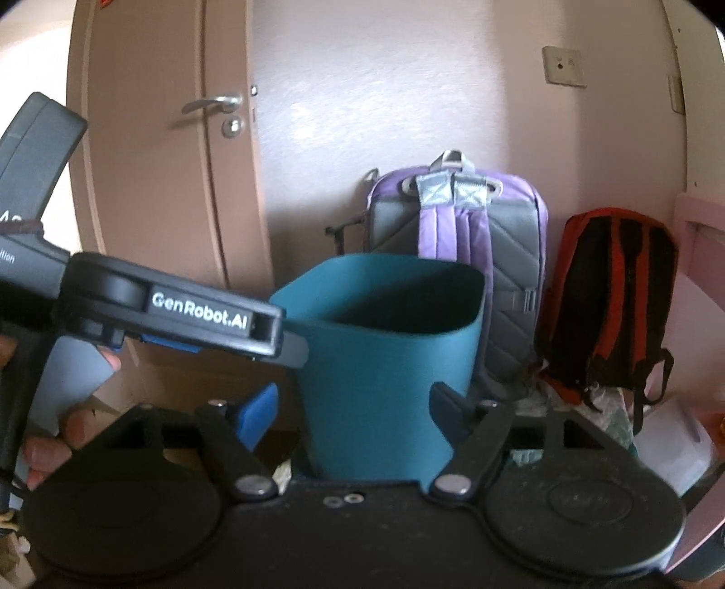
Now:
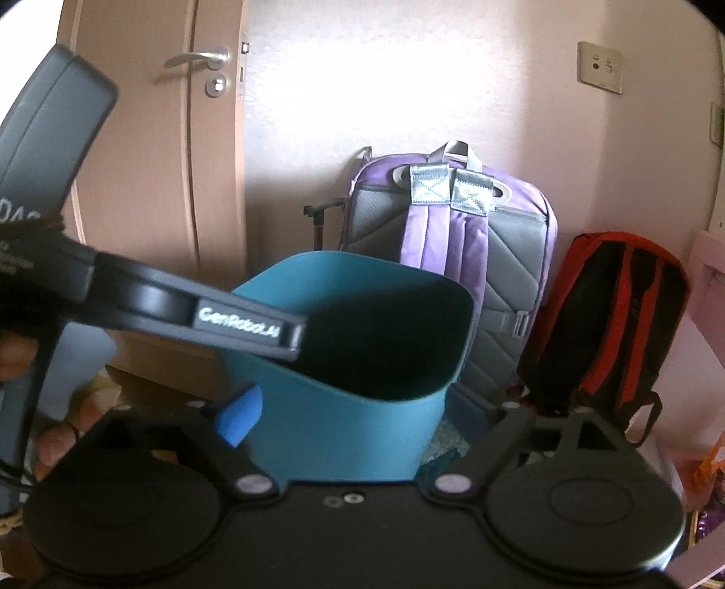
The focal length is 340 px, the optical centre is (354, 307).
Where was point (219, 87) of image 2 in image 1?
[234, 128]
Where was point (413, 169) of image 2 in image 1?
[419, 178]
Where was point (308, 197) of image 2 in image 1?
[327, 220]
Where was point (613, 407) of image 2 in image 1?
[628, 369]
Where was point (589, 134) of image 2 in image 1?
[564, 128]
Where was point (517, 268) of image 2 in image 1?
[517, 250]
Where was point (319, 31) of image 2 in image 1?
[317, 70]
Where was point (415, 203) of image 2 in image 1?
[424, 206]
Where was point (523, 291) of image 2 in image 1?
[527, 269]
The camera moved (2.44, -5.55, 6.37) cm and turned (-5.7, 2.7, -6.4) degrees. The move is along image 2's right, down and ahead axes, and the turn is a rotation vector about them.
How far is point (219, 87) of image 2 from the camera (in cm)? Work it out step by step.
Same point in image 1: (234, 128)
Lens distortion: too large to triangulate
Estimated depth: about 53.5 cm
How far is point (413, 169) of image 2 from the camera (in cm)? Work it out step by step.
Same point in image 1: (419, 178)
Lens distortion: too large to triangulate
Estimated depth: about 39.0 cm
